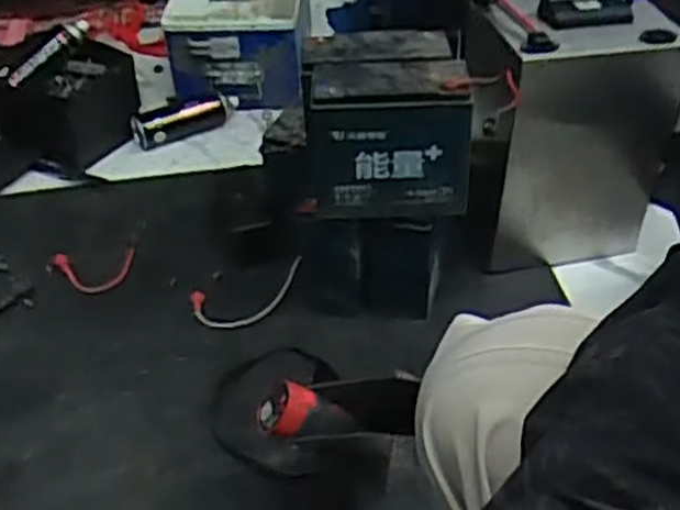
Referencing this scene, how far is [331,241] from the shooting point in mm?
1054

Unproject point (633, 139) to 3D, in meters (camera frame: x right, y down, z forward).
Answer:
(0.393, -0.155, 1.152)

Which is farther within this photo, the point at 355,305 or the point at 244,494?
the point at 355,305

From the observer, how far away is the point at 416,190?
3.338 feet

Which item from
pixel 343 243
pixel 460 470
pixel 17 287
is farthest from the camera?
pixel 17 287

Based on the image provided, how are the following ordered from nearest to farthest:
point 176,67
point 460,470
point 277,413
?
point 460,470
point 277,413
point 176,67

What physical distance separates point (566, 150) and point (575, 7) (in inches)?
7.25

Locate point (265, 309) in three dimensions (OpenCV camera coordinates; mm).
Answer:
(-96, 70, 1122)

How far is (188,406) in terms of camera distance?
1041 millimetres

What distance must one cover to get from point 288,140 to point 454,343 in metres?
0.741

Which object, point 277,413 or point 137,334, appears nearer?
point 277,413

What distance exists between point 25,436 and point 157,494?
193 mm

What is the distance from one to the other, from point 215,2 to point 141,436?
85.5cm

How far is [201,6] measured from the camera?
61.26 inches

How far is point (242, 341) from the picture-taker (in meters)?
1.132

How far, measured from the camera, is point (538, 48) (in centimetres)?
102.6

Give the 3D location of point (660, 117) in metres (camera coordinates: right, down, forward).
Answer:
(0.432, -0.186, 1.159)

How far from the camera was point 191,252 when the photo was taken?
122.8 centimetres

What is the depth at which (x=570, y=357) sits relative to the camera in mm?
444

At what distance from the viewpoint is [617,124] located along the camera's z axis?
1.129 metres

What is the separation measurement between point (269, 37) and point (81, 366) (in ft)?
2.360

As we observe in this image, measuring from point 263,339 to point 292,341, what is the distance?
39 millimetres

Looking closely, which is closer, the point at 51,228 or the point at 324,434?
the point at 324,434
